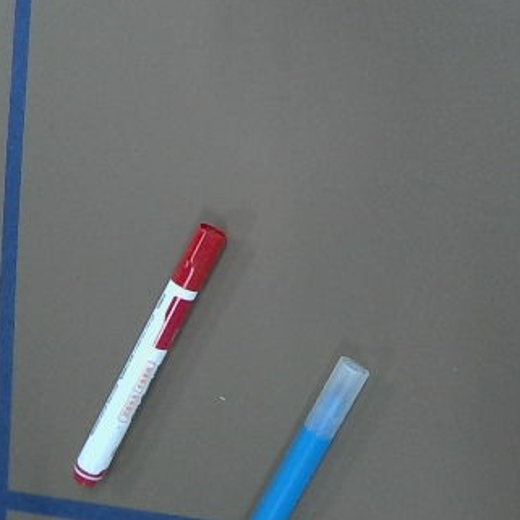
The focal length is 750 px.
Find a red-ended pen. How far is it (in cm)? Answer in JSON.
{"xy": [196, 264], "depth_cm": 36.4}
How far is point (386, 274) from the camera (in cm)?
35.2
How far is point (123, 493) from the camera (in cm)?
38.0
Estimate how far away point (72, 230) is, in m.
0.395
